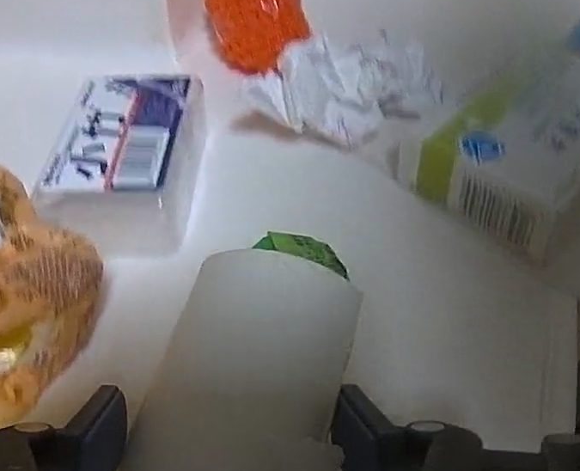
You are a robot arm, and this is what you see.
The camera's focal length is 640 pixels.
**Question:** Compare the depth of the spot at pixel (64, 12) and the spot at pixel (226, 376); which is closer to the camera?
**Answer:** The spot at pixel (226, 376).

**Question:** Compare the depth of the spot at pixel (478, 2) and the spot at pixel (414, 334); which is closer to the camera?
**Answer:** The spot at pixel (414, 334).

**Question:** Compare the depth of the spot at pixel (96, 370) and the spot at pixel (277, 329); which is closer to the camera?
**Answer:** The spot at pixel (277, 329).

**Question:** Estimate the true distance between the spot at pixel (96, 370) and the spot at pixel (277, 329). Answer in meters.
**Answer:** Around 0.084 m.

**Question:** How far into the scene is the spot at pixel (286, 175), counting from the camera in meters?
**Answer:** Around 0.265 m.

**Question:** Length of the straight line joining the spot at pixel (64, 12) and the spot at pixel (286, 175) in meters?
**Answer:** Around 0.172 m.

